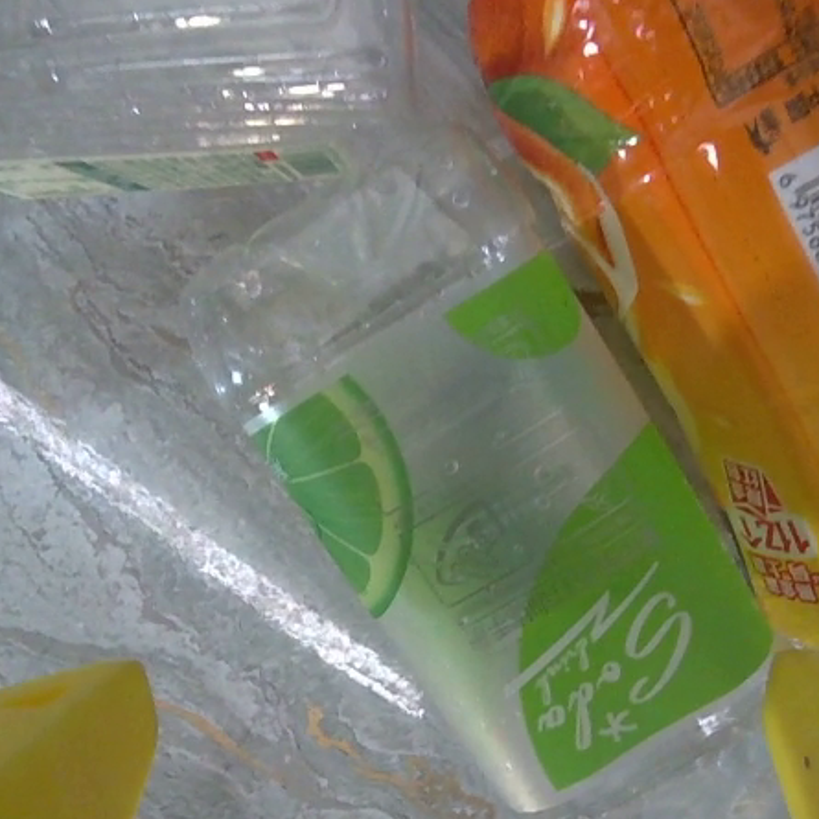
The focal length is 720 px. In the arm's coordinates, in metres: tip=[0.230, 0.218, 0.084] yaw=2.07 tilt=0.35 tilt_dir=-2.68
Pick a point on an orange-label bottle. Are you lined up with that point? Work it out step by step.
Orange-label bottle: at (781, 308)
Where the gripper would land: (457, 647)
Offset right in the image: about 0.047 m
Offset up in the image: about 0.049 m
Image right, in the arm's axes = (cos(yaw), sin(yaw)) = (cos(2.07), sin(2.07)) = (-0.479, 0.878)
Image up, in the arm's axes = (-sin(yaw), cos(yaw)) = (-0.878, -0.479)
Move = offset right * image right + offset up * image up = 0.047 * (-0.479, 0.878) + 0.049 * (-0.878, -0.479) = (-0.066, 0.018) m
New position = tip + move = (0.230, 0.218) + (-0.066, 0.018) = (0.164, 0.236) m
Distance to move = sqrt((-0.066)^2 + 0.018^2) = 0.068 m
Lined up (within 0.02 m)? 0.068 >= 0.02, so no
